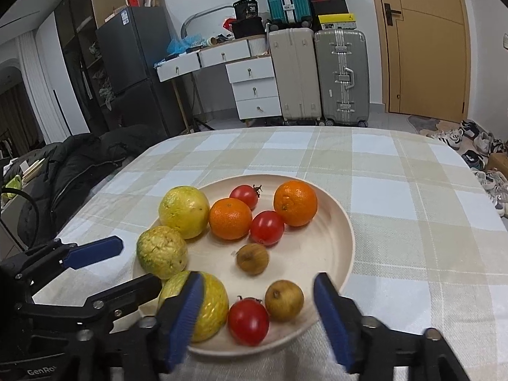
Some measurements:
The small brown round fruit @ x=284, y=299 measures 3 centimeters across.
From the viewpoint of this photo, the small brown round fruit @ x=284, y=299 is 14 centimeters away.
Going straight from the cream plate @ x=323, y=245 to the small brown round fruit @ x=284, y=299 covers 7 centimeters.
